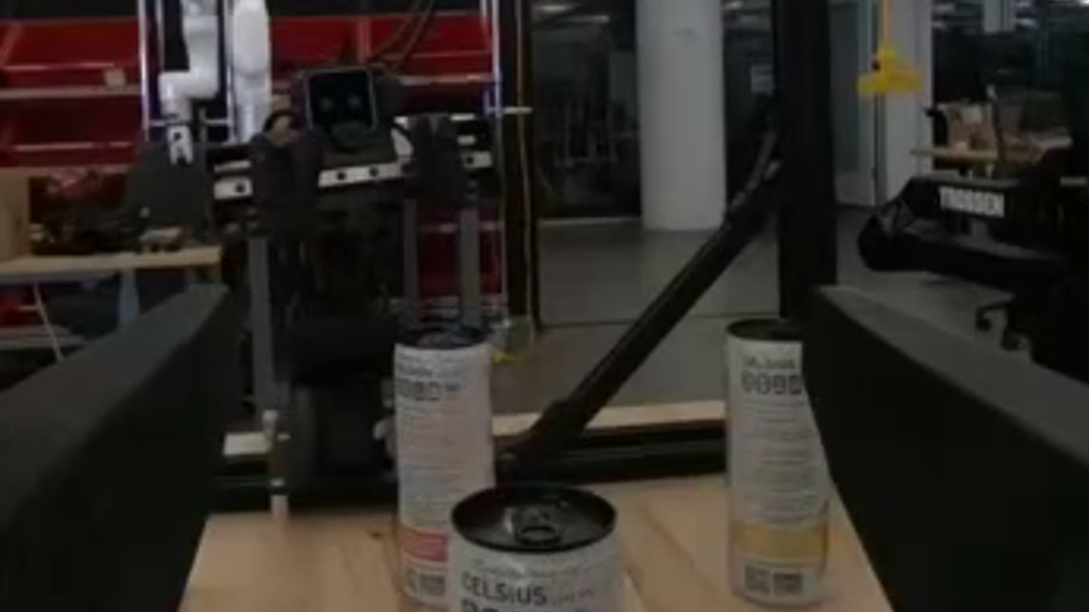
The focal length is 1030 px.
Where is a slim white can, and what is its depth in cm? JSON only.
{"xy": [781, 490], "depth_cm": 57.6}
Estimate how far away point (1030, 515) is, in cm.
7.3
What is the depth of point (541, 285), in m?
4.813
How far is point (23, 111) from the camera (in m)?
4.049
